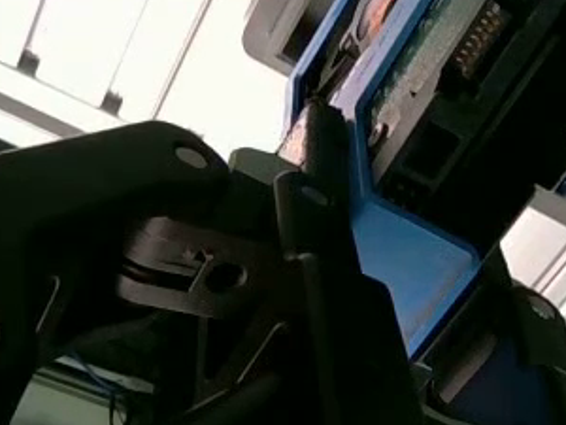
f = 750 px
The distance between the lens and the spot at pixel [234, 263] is 112 millimetres.
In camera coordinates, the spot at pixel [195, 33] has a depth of 334 millimetres.
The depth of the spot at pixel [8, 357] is 71 millimetres.
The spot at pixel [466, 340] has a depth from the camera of 128 millimetres.
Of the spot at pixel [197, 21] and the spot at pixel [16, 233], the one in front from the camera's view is the spot at pixel [16, 233].
